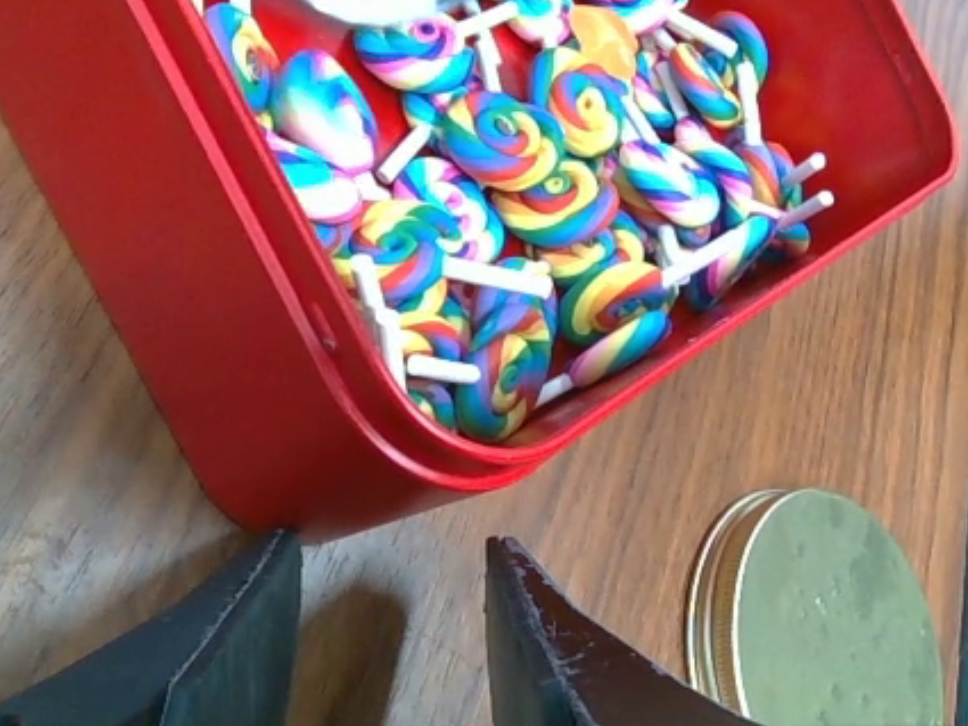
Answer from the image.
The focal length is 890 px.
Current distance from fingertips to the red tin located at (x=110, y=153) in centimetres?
approximately 7.6 cm
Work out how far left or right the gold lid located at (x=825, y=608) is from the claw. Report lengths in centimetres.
right by 10.1 cm
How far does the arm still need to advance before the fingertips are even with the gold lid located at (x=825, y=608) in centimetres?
approximately 2.5 cm
